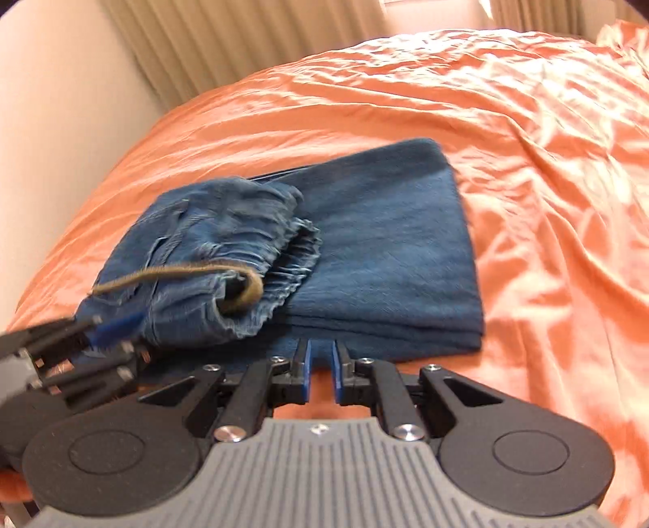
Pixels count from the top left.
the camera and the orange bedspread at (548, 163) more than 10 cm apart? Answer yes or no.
Yes.
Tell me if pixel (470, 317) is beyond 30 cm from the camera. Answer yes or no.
No.
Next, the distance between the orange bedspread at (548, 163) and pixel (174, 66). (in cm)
187.5 cm.
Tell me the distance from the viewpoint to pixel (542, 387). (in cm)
12.7 cm.
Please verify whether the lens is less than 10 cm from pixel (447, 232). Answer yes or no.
No.
